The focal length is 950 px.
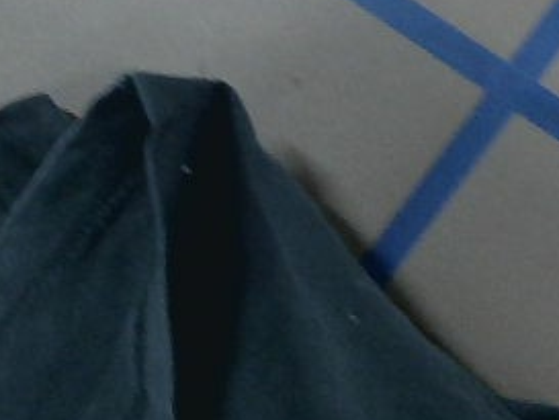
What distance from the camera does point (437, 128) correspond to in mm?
273

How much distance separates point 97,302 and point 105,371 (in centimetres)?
2.0

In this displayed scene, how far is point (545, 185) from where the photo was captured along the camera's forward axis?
0.27 m

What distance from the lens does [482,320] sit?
272 millimetres

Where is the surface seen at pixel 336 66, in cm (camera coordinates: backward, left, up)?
(-27.9, -1.7, 4.2)

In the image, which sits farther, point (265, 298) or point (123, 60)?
point (123, 60)

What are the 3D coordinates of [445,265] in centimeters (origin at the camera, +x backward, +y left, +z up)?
(-27.3, -4.7, -1.6)

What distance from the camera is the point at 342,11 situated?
0.912 feet

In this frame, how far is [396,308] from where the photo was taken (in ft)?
0.89

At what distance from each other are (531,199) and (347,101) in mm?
59

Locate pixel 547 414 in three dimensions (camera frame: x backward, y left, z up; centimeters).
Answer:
(-26.7, -7.4, -5.6)

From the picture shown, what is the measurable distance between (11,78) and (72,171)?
0.143 feet

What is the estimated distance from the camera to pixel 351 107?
27.8 cm

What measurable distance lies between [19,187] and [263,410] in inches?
3.96

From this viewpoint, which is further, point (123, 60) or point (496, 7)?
point (123, 60)

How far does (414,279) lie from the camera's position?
275 mm

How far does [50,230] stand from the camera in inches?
11.09

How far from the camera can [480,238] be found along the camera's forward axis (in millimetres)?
271

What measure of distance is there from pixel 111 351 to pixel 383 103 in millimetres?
108

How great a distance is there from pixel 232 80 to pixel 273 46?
0.053ft
